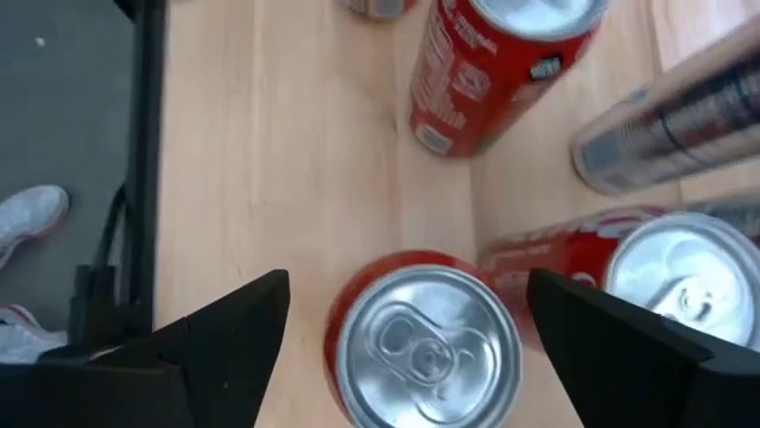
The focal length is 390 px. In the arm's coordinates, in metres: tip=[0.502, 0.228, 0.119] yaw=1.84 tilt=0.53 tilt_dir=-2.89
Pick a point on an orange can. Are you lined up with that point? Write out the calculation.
Orange can: pixel (422, 339)
Where the gripper would land: (412, 281)
Offset right in the image ≈ 0.003 m
Offset up in the image ≈ -0.016 m
Image right, in the arm's axes = (cos(yaw), sin(yaw)) = (cos(1.84), sin(1.84)) = (-0.266, 0.964)
Image up, in the arm's axes = (-sin(yaw), cos(yaw)) = (-0.964, -0.266)
Move = offset right × image right + offset up × image up = 0.003 × (-0.266, 0.964) + (-0.016) × (-0.964, -0.266) = (0.015, 0.007) m
Goal = tip + move = (0.502, 0.228) + (0.015, 0.007) = (0.517, 0.235) m
Distance to move = √(0.015² + 0.007²) = 0.017 m
Lined up (within 0.02 m)? 0.017 < 0.02, so yes
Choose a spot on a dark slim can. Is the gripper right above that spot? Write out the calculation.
Dark slim can: pixel (671, 119)
Where the gripper would land: (412, 281)
Offset right in the image ≈ 0.124 m
Offset up in the image ≈ 0.072 m
Image right, in the arm's axes = (cos(yaw), sin(yaw)) = (cos(1.84), sin(1.84)) = (-0.266, 0.964)
Image up, in the arm's axes = (-sin(yaw), cos(yaw)) = (-0.964, -0.266)
Move = offset right × image right + offset up × image up = 0.124 × (-0.266, 0.964) + 0.072 × (-0.964, -0.266) = (-0.102, 0.100) m
Goal = tip + move = (0.502, 0.228) + (-0.102, 0.100) = (0.400, 0.328) m
Distance to move = √((-0.102)² + 0.100²) = 0.143 m
Lined up (within 0.02 m)? 0.143 ≥ 0.02, so no
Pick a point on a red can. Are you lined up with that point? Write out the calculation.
Red can: pixel (659, 274)
Where the gripper would land: (412, 281)
Offset right in the image ≈ 0.076 m
Offset up in the image ≈ 0.002 m
Image right, in the arm's axes = (cos(yaw), sin(yaw)) = (cos(1.84), sin(1.84)) = (-0.266, 0.964)
Image up, in the arm's axes = (-sin(yaw), cos(yaw)) = (-0.964, -0.266)
Move = offset right × image right + offset up × image up = 0.076 × (-0.266, 0.964) + 0.002 × (-0.964, -0.266) = (-0.022, 0.073) m
Goal = tip + move = (0.502, 0.228) + (-0.022, 0.073) = (0.480, 0.301) m
Distance to move = √((-0.022)² + 0.073²) = 0.076 m
Lined up (within 0.02 m)? 0.076 ≥ 0.02, so no
